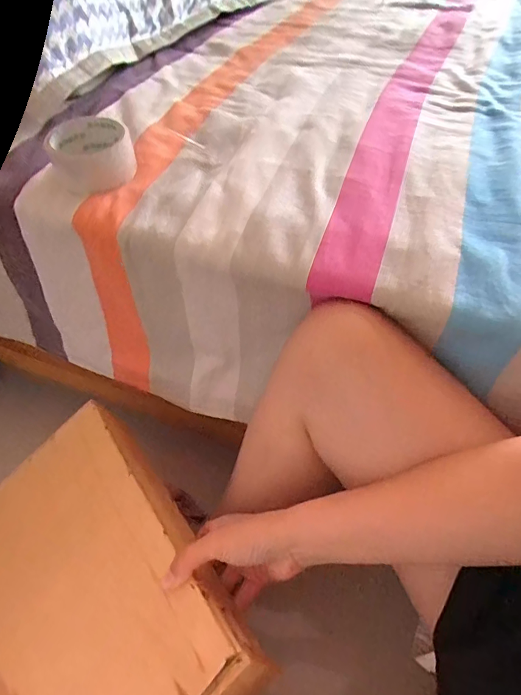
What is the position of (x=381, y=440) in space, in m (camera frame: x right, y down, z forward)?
(0.102, 0.078, 0.382)

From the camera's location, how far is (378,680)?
2.923ft

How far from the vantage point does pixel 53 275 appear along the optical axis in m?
0.550

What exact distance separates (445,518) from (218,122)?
1.649 ft

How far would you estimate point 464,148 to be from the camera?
21.02 inches

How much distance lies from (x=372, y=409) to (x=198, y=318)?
0.224m

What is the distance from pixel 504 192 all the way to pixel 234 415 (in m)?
0.390

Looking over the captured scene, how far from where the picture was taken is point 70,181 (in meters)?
0.485

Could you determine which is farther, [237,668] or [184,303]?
[184,303]

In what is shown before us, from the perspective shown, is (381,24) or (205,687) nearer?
(205,687)

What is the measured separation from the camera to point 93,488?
48.8cm

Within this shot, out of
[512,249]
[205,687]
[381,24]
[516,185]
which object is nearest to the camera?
[205,687]

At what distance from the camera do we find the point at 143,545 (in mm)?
425

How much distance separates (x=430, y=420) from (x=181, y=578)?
9.68 inches

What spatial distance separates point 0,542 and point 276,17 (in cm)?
97.2

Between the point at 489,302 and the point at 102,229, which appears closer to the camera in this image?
the point at 489,302

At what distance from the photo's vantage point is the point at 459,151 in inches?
20.72

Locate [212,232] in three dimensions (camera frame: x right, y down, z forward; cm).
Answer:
(-4.7, -11.3, 44.3)

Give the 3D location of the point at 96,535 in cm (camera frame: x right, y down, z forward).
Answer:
(-16.4, 18.9, 45.5)

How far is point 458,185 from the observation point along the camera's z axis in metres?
0.467

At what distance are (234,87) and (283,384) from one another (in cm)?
46.8

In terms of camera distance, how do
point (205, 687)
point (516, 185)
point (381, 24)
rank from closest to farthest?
1. point (205, 687)
2. point (516, 185)
3. point (381, 24)

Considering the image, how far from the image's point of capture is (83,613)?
1.373 ft
